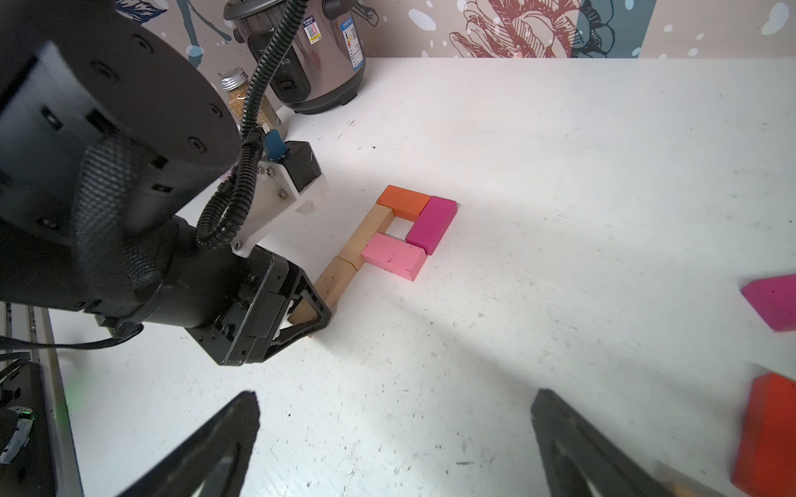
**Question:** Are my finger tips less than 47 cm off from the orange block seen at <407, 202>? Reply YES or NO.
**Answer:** YES

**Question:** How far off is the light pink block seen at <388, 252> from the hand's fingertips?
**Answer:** 18.8 cm

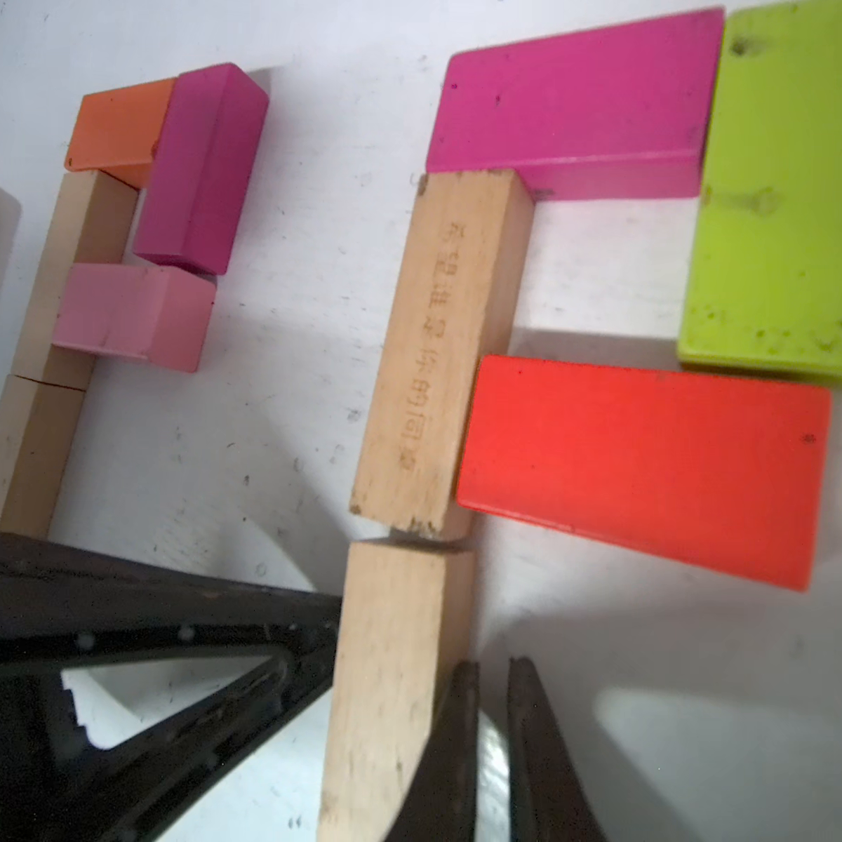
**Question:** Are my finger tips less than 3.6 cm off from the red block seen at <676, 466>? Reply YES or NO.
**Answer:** NO

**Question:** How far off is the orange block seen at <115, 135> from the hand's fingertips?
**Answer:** 21.4 cm

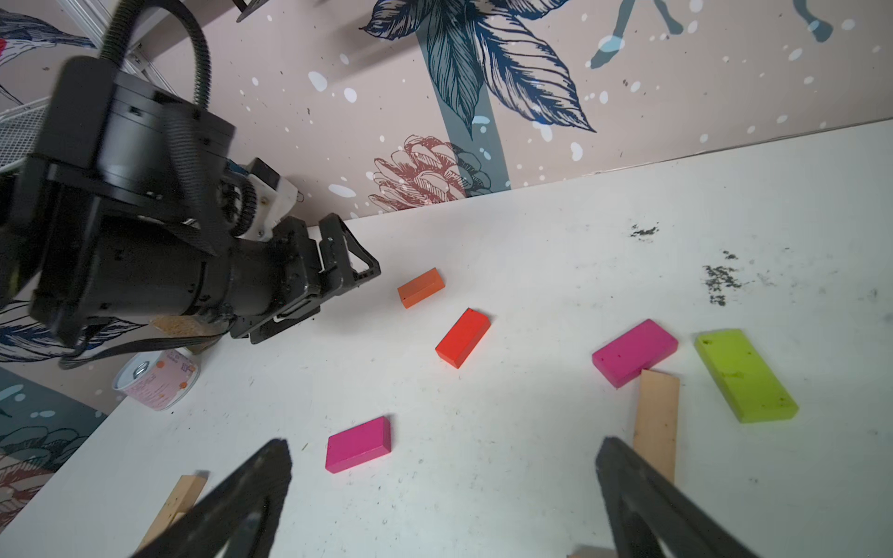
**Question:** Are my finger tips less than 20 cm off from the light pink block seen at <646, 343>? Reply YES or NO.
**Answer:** NO

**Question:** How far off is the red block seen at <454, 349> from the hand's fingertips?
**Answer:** 23.8 cm

